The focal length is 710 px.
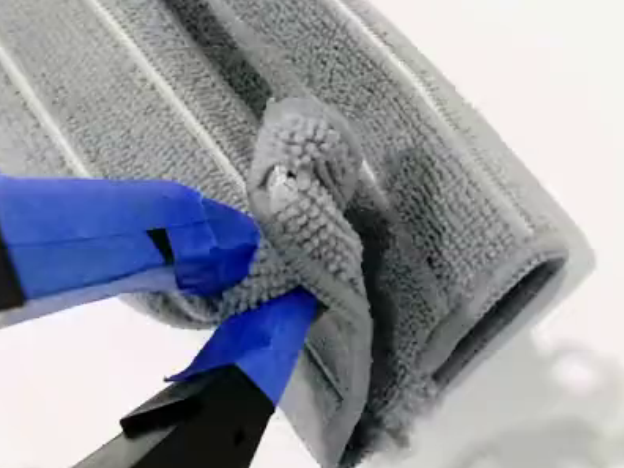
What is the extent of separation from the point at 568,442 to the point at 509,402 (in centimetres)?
1.5

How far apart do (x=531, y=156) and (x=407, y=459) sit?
0.090 m

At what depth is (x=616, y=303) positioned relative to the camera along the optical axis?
149mm

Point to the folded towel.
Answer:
(93, 10)

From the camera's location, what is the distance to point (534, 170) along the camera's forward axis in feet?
0.495

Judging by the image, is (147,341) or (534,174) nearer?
(534,174)

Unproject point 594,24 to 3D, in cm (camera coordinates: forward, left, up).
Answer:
(13.9, -5.7, 4.2)

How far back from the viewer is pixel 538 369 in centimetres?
16.3

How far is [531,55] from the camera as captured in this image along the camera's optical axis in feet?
0.488

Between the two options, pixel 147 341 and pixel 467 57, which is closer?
pixel 467 57

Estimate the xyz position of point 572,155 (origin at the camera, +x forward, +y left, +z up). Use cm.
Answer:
(14.7, -5.5, 1.7)

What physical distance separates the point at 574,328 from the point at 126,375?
16.3 centimetres

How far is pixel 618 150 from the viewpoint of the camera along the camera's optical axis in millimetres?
142

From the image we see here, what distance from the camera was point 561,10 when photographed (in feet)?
0.469

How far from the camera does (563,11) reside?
0.469 ft

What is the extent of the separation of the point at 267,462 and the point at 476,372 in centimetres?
8.5

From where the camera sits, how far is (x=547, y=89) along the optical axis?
0.148m
